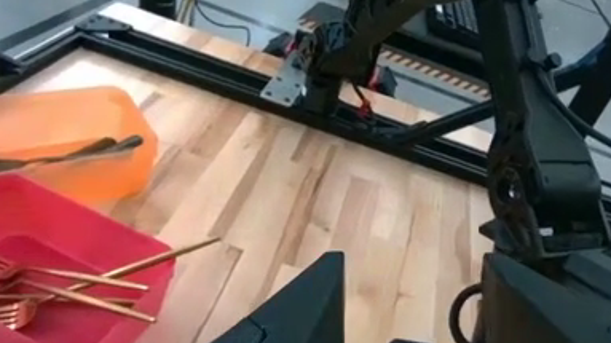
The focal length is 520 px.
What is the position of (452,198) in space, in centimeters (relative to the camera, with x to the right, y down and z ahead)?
(21.4, 3.9, 73.4)

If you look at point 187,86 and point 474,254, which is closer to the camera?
point 474,254

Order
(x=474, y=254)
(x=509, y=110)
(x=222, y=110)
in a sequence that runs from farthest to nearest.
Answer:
(x=222, y=110)
(x=474, y=254)
(x=509, y=110)

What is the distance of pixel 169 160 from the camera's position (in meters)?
0.666

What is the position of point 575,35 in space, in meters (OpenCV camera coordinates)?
(2.265, -1.145, 4.122)

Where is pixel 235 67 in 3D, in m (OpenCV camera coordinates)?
(-0.110, -0.167, 0.858)

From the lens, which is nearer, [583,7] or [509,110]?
[509,110]

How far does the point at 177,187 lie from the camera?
0.631m

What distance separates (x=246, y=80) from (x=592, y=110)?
51.6 centimetres

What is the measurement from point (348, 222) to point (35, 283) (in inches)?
13.40

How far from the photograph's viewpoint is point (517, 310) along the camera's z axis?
8.1 cm

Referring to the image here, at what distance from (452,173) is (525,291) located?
72.6 cm

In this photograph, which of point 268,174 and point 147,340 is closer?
point 147,340

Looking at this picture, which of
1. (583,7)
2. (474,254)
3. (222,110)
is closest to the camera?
(474,254)

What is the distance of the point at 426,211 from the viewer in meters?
0.701

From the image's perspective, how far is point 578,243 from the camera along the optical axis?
13.88 inches

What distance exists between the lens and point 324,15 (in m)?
3.463

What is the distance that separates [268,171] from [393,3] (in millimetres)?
267

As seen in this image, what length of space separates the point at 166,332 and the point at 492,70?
363 mm

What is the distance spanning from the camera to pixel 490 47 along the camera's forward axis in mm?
409

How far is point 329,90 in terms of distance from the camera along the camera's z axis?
78.4 cm

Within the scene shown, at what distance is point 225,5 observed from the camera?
3.257 metres

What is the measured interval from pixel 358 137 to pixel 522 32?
16.04 inches
